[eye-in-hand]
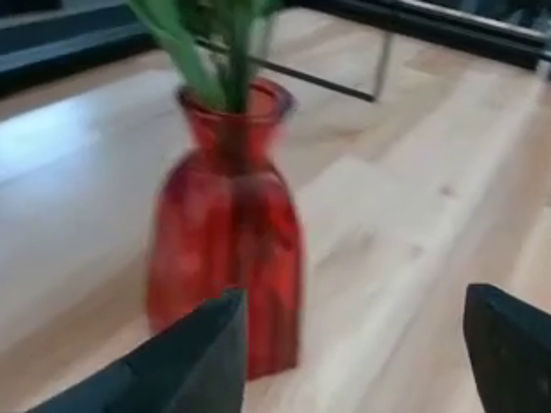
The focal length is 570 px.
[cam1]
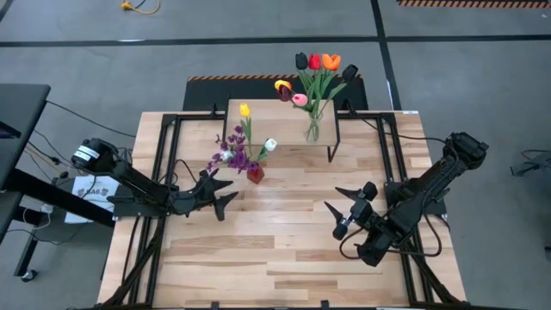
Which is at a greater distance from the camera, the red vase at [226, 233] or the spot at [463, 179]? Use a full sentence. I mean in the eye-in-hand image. Checking the red vase at [226, 233] against the spot at [463, 179], the farther from the camera turns out to be the spot at [463, 179].
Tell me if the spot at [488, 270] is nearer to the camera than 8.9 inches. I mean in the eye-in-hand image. no
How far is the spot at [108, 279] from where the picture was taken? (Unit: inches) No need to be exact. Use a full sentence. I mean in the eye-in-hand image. Measured from the camera, the spot at [108, 279] is 11 inches away.
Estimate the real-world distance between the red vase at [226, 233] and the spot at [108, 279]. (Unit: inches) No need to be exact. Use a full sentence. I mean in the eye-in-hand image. As the crow flies, the red vase at [226, 233] to the spot at [108, 279] is 4 inches.
